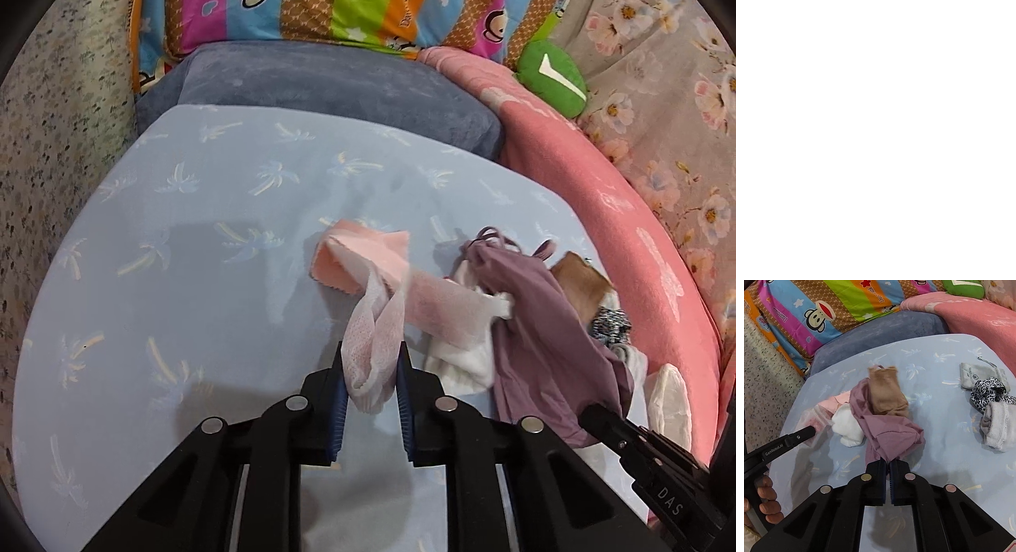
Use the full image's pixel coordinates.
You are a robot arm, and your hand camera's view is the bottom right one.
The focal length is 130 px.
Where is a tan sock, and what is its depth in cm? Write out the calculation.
Location: (889, 393)
Opposite edges: (870, 394), (901, 390)
Size in pixels = √((901 - 870)² + (394 - 390)²) = 31 px
Physical size ≈ 3.3 cm
Distance from the camera = focal length · physical size / size in pixels = 130 · 3.3 / 31 = 13.8 cm
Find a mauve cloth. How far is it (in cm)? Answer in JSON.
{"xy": [887, 435], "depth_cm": 11.8}
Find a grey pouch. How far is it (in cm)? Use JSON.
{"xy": [977, 376], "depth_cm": 19.0}
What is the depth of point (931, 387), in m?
0.211
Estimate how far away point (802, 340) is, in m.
0.569
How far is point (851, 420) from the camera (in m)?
0.189
